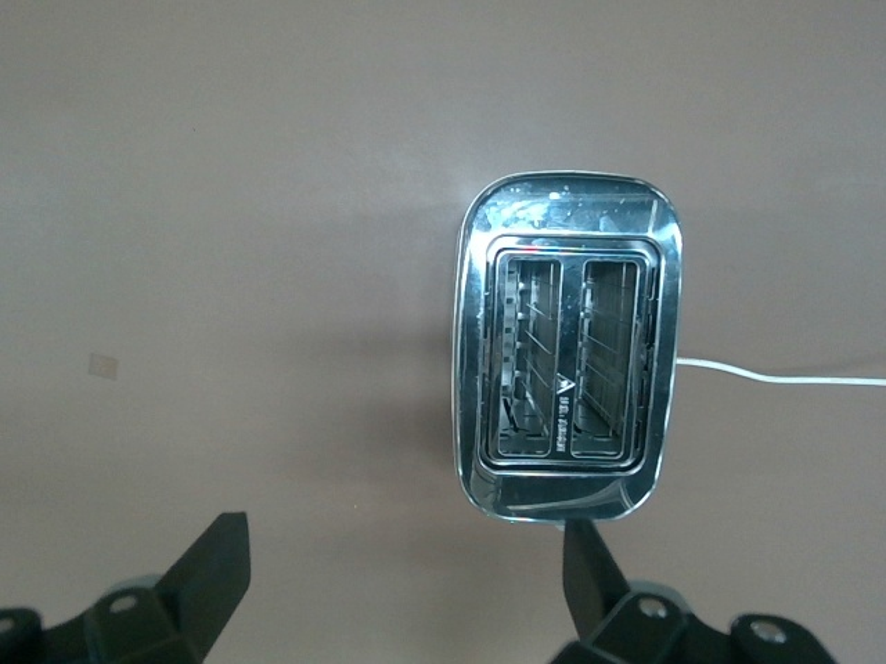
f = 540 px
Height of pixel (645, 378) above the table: 17.8 centimeters.
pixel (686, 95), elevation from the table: 0.0 centimeters.
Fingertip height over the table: 39.2 centimeters.
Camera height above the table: 54.5 centimeters.
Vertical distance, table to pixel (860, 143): 0.0 centimeters.
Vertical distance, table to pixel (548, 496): 17.9 centimeters.
